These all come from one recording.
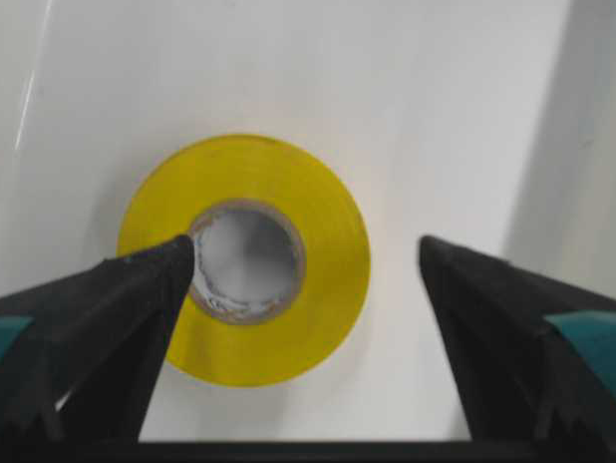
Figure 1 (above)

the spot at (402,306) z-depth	21 cm.
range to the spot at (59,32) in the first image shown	21 cm.
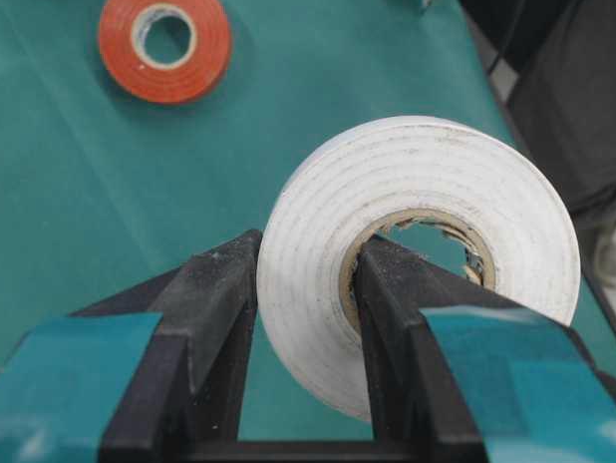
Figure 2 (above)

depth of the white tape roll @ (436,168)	14 cm.
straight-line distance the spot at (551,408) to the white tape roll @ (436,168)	7 cm.
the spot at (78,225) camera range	40 cm.
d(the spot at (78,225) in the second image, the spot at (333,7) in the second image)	21 cm.
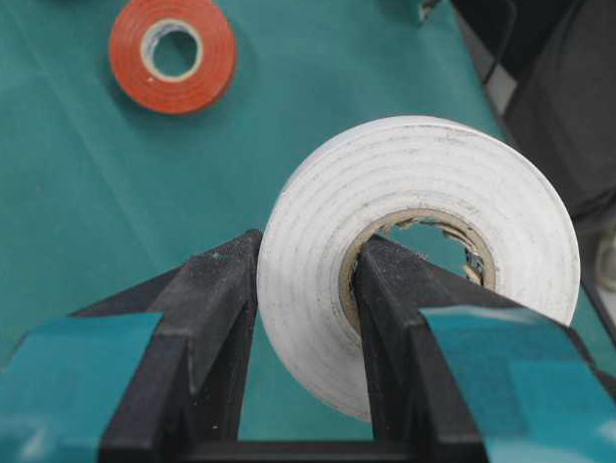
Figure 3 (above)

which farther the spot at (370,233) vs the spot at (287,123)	The spot at (287,123).
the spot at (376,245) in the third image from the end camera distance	21 cm.
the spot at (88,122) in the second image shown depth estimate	39 cm.
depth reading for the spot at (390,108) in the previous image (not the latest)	39 cm.
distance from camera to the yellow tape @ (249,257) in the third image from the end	19 cm.
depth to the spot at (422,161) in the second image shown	14 cm.
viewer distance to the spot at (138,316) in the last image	9 cm.
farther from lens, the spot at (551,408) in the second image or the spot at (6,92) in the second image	The spot at (6,92) in the second image.
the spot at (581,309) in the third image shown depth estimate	41 cm.
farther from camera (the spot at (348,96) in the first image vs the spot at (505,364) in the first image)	The spot at (348,96) in the first image.
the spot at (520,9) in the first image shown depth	20 cm.
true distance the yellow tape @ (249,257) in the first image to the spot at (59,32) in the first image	10 cm.
